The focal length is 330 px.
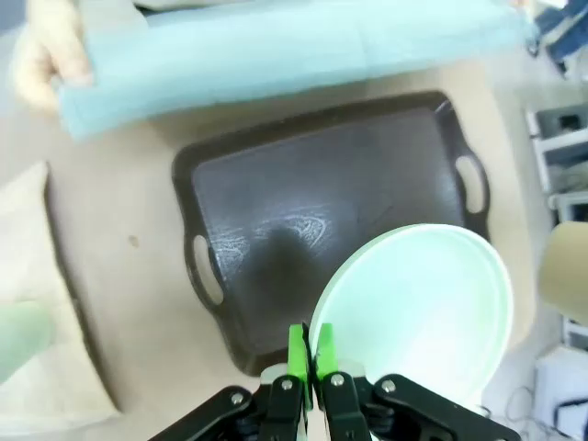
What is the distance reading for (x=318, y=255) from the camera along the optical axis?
430mm

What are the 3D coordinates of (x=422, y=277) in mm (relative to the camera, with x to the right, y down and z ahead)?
(71, 26, 166)

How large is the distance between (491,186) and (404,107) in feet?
0.740

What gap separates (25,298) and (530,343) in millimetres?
1895

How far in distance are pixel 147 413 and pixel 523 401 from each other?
188.1 cm

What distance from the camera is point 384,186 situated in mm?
457

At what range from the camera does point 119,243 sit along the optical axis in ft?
1.191

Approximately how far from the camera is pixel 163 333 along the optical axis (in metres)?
0.379

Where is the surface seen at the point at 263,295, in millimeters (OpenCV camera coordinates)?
(-31, 85, 412)

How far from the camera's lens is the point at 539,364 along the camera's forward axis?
130.7cm

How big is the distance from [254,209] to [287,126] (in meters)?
0.113

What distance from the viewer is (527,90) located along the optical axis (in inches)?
51.58

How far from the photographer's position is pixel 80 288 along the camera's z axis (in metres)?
0.349

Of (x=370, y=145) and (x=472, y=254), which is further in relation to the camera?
(x=370, y=145)

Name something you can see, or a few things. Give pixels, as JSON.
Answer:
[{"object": "light blue mat", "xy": [277, 55]}]

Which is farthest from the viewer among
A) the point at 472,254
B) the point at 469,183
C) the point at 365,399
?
the point at 469,183

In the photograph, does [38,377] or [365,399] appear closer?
[365,399]

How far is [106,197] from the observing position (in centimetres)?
35.7
